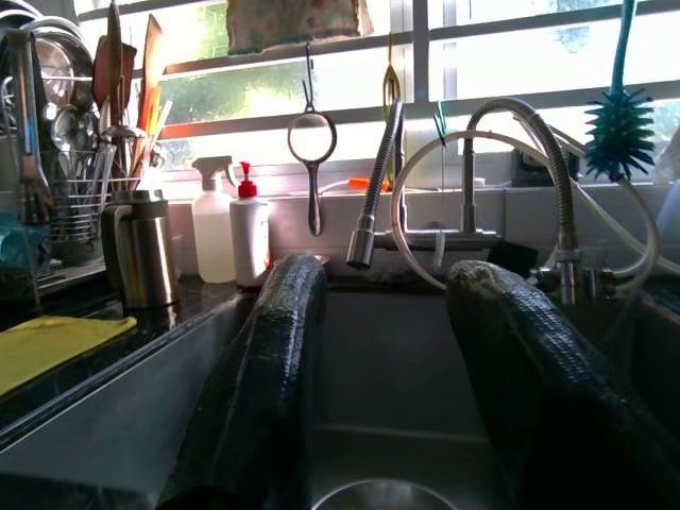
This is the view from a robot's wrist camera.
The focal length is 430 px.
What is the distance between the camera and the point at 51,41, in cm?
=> about 62.6 centimeters
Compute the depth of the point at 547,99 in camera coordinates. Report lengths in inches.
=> about 23.3 inches
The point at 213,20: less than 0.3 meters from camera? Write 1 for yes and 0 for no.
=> 0
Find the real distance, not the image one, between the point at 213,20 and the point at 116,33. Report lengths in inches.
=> about 7.5 inches
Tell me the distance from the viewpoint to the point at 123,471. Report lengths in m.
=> about 0.391 meters
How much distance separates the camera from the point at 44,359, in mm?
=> about 407 millimeters
